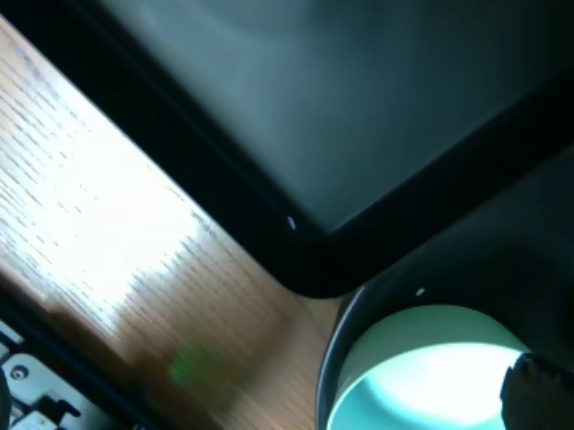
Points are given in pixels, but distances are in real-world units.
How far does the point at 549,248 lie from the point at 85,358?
25.8 centimetres

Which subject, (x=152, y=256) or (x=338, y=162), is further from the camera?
(x=152, y=256)

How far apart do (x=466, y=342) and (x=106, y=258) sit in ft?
0.602

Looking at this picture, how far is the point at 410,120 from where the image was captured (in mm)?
236

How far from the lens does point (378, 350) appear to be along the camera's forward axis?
0.253 m

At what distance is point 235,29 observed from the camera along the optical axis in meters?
0.219

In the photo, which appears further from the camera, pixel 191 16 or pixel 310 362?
pixel 310 362

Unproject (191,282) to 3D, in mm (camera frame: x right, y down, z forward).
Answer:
(-52, 36, 280)

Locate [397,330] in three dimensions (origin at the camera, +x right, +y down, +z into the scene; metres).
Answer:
(0.054, 0.057, 0.262)

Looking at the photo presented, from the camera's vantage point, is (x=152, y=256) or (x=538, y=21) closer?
(x=538, y=21)

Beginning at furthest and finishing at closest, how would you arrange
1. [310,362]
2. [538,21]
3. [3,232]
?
[310,362] > [3,232] > [538,21]

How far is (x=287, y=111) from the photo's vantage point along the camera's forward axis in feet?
0.771

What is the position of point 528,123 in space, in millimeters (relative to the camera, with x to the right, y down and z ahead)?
(105, -40, 230)

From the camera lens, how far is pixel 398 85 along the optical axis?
0.229m

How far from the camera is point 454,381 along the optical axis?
0.302 metres

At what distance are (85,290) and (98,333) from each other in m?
0.030

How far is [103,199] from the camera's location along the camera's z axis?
0.258 metres

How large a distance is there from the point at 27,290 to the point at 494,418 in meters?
0.275

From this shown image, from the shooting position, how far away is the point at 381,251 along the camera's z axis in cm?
24.1

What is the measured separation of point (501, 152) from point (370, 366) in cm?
11.4

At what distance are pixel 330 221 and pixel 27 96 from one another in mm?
156

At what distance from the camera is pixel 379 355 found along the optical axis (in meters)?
0.249

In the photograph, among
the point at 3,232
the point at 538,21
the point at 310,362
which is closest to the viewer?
the point at 538,21
